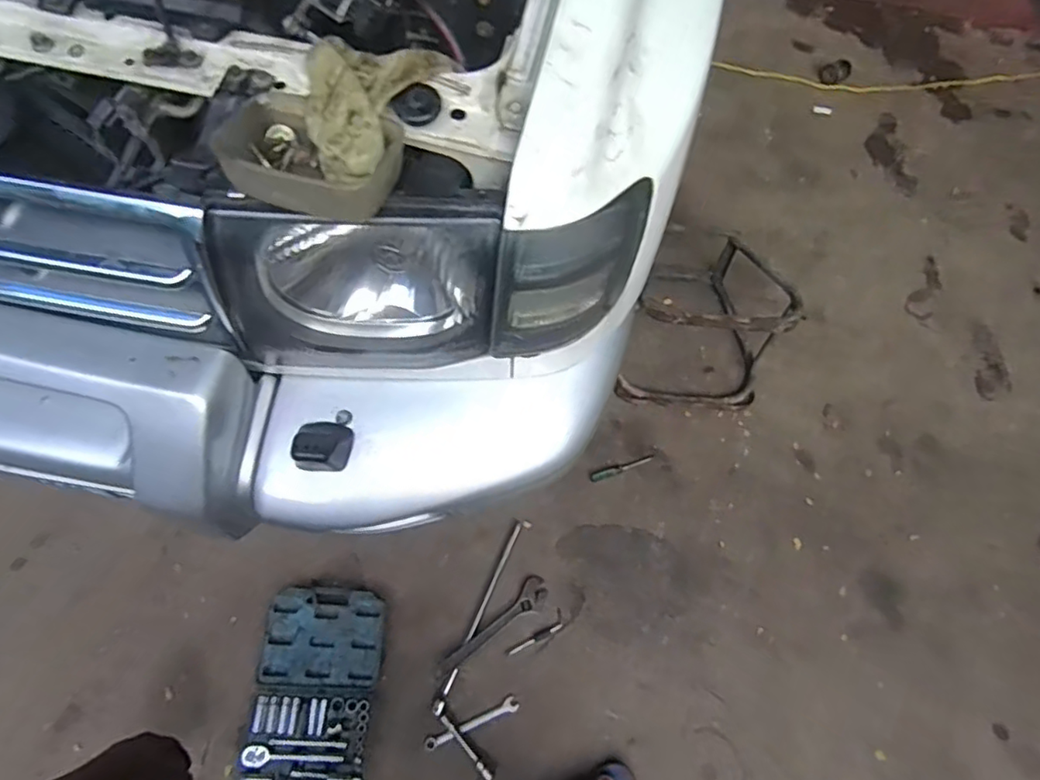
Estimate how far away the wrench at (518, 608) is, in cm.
129.4
